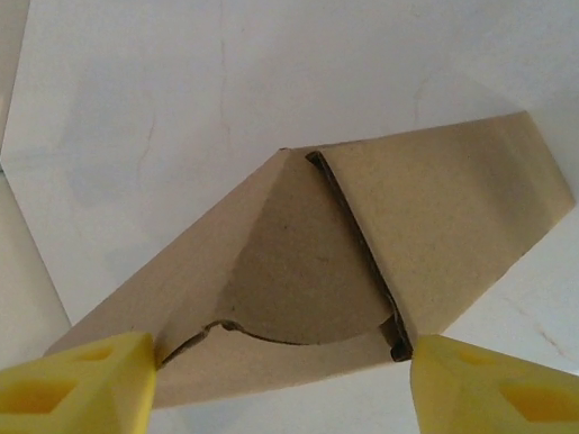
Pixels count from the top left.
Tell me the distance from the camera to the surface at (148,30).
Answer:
It's roughly 0.392 metres from the lens.
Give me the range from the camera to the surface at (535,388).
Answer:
Depth: 0.072 metres.
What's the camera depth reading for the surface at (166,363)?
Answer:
I'd estimate 0.094 metres.
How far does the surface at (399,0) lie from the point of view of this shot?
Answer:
It's about 0.236 metres away.
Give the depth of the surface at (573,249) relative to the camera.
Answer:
I'd say 0.213 metres.
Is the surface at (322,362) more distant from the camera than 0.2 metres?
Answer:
No.
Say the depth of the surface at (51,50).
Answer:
It's about 0.537 metres away.
